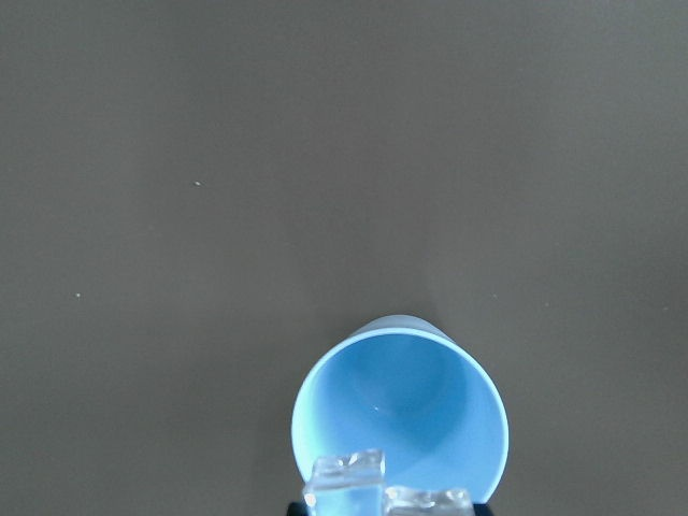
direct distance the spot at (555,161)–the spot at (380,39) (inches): 4
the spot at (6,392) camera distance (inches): 11
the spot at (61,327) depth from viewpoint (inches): 11
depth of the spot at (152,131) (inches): 10
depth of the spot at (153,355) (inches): 11
